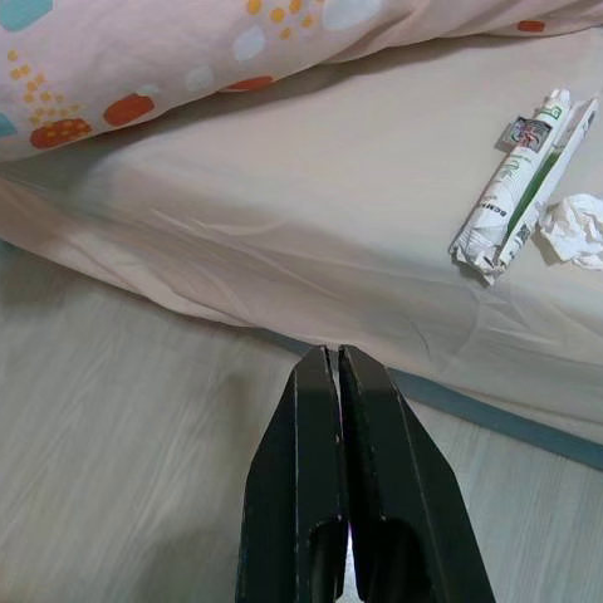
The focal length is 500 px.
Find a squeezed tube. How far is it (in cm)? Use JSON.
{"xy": [521, 176], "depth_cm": 30.2}
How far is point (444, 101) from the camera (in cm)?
33.6
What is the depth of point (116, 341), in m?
0.761
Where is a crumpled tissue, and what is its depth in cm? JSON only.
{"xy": [588, 229], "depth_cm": 28.9}
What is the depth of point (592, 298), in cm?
28.0
